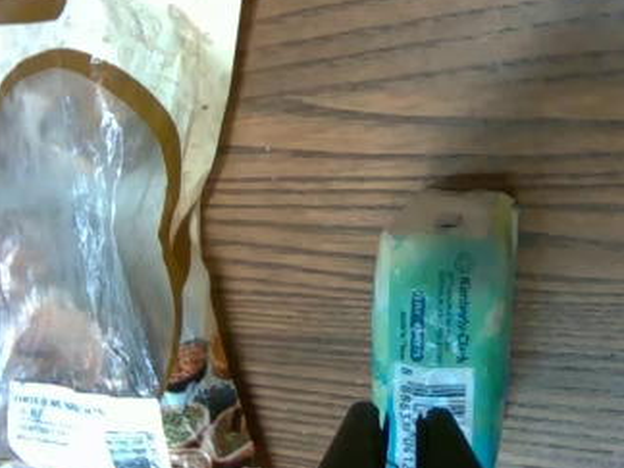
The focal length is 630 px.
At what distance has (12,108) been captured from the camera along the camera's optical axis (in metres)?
0.191

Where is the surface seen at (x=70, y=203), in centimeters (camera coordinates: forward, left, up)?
(18.5, 6.5, 0.9)

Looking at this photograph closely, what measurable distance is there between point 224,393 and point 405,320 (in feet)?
0.316

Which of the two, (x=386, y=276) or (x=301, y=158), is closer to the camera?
(x=386, y=276)

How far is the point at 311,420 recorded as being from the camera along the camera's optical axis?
20.5 centimetres

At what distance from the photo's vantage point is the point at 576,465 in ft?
0.551

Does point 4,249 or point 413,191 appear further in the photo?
point 4,249

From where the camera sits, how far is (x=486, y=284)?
11.8cm

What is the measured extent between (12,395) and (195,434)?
0.185 ft

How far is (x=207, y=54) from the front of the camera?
0.176 metres

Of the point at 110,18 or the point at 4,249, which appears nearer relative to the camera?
the point at 110,18

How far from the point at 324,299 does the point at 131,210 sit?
60 mm

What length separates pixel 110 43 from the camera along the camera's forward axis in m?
0.169

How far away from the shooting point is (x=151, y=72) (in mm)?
172

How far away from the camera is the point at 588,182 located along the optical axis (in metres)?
0.150

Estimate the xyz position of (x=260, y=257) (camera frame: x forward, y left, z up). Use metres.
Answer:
(0.199, 0.015, -0.007)

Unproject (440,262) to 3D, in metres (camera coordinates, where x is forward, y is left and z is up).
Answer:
(0.118, -0.025, -0.006)

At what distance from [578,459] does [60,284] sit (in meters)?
0.155

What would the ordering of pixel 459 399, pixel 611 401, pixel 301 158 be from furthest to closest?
1. pixel 301 158
2. pixel 611 401
3. pixel 459 399

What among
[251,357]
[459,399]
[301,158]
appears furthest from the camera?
[251,357]

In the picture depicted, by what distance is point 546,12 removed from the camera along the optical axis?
0.477ft

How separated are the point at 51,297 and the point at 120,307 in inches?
1.02
